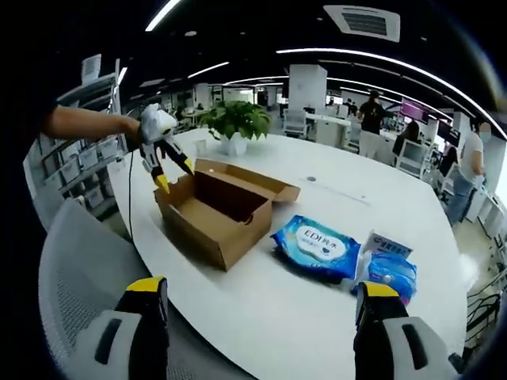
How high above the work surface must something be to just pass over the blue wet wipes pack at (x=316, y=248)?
It reaches 1.6 inches.
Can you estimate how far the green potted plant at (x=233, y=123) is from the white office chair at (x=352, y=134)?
roughly 109.1 inches
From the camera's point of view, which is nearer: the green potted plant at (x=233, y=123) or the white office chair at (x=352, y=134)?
I'd say the green potted plant.
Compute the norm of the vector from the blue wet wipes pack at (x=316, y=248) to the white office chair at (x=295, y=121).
That's roughly 133.0 inches.
